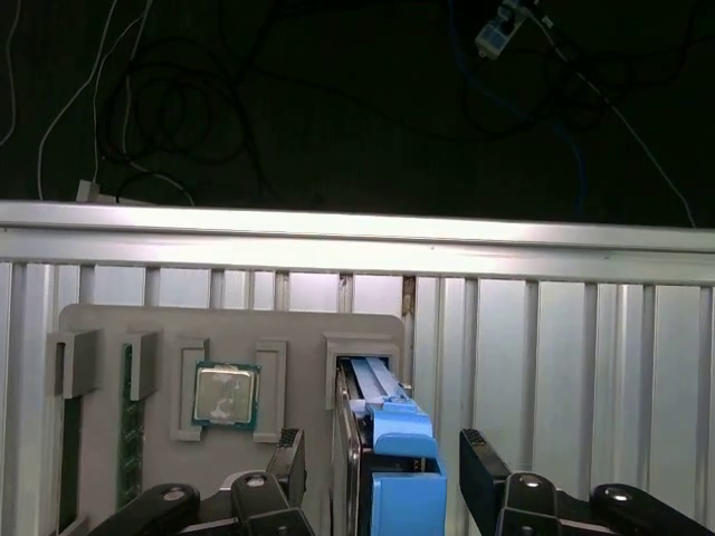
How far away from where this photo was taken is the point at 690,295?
0.29 m

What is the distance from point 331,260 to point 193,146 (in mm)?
958

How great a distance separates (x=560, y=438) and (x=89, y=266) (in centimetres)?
31.7

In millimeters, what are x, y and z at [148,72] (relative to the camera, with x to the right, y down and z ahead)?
(-524, -505, 1094)

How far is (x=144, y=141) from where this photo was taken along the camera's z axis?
1.09 meters

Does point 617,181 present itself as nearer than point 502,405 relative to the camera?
No

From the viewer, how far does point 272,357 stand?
256 millimetres

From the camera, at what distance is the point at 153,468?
26.0 cm

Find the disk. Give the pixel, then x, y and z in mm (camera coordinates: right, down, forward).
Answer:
(387, 446), at (8, 46, 116)

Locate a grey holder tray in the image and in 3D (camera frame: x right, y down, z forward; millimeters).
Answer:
(223, 329), at (-80, 34, 263)

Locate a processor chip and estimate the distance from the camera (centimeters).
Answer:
[228, 392], 25.1 centimeters

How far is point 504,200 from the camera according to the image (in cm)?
113.3

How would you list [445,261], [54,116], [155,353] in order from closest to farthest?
[155,353], [445,261], [54,116]

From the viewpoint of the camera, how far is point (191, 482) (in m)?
0.26

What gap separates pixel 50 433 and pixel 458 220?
283mm

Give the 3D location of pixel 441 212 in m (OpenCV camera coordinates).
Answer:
(0.214, -0.155, 1.123)

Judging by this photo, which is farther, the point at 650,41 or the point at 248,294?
the point at 650,41

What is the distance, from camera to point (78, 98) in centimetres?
109.0

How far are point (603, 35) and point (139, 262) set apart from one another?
1322mm

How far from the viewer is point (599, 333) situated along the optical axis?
0.29 metres
